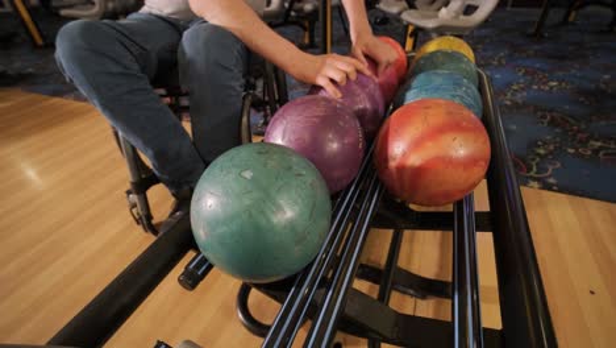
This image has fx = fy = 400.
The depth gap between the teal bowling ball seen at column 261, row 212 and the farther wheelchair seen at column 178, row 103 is 71.7 centimeters.
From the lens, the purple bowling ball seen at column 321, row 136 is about 80.9 centimeters away.
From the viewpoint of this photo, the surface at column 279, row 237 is 61.7 centimeters away.
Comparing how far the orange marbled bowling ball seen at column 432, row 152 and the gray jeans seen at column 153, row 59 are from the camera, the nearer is the orange marbled bowling ball.
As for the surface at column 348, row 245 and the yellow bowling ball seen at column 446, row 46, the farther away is the yellow bowling ball seen at column 446, row 46.
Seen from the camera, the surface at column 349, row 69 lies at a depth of 96.8 centimeters.
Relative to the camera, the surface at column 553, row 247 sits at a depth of 123.1 centimeters.
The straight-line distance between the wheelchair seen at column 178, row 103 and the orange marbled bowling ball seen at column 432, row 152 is 88.2 centimeters.
